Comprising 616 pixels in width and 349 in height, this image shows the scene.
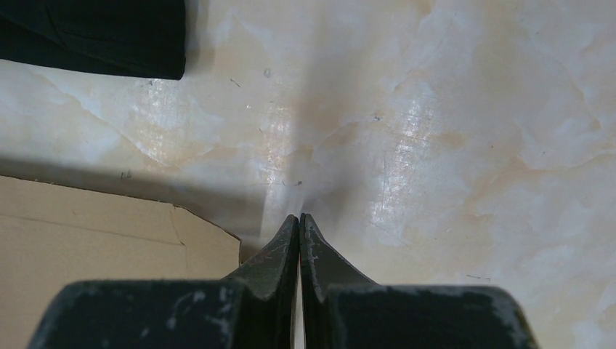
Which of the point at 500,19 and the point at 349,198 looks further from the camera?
the point at 349,198

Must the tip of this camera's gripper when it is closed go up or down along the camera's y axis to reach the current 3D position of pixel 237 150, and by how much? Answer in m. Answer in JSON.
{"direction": "up", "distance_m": 0.033}

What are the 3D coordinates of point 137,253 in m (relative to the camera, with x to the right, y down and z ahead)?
(-0.095, 0.043, 0.174)

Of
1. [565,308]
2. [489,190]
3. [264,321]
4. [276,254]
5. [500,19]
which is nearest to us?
[264,321]

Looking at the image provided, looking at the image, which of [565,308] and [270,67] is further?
[565,308]

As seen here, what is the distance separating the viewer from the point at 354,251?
161 millimetres

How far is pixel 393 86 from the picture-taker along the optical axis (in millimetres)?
127

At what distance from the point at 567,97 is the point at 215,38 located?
143 millimetres

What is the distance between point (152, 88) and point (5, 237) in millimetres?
135

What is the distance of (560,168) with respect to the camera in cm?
13.4

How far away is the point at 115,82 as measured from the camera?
137 mm

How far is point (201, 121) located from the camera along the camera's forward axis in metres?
0.14

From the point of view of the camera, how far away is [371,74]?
126 mm

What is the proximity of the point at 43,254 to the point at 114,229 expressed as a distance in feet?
0.17

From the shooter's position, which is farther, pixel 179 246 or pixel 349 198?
pixel 179 246

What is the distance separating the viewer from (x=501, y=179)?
13.9 centimetres

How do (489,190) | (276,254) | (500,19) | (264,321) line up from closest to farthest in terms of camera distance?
(264,321), (276,254), (500,19), (489,190)

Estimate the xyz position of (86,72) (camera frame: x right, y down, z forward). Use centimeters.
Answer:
(-9.1, -4.3, 12.8)

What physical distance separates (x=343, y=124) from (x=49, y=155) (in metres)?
0.15

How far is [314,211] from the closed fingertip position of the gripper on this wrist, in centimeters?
0.9

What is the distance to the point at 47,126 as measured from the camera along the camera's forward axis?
148 millimetres

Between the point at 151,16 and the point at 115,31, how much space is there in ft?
0.04

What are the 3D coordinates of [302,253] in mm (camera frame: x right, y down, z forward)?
(-2, 24, 96)

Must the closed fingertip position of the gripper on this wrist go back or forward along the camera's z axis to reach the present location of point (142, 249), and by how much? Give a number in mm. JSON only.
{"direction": "forward", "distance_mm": 23}

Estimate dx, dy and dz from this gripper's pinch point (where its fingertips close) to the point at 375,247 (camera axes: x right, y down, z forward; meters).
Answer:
(0.038, 0.015, 0.010)

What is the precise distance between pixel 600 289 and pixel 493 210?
75 mm

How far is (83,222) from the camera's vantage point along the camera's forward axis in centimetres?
16.9
